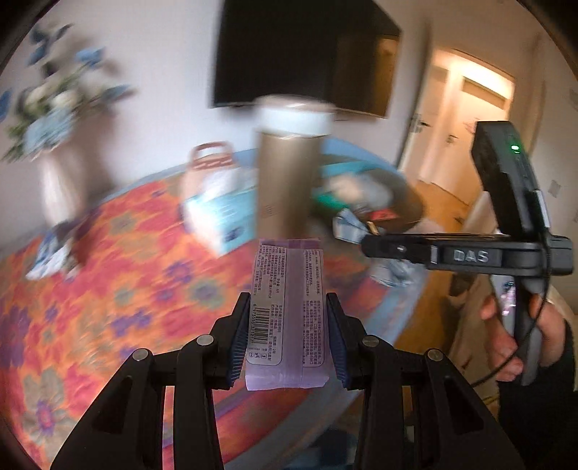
Which one is closer up, point (x=394, y=128) or the purple packet seen at (x=288, y=311)? The purple packet seen at (x=288, y=311)
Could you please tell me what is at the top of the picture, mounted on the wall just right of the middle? It looks like a large dark flat screen, such as a television.
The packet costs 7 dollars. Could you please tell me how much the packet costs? The packet costs 7 dollars.
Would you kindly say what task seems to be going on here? A gripper seems to be picking up or moving a purple packet above a table.
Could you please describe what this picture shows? A black gripper holds a purple packet with a barcode above a table with a colourful floral cover, with various items on the table, a dark screen on the wall behind, and a person's hand holding another black device on the right.
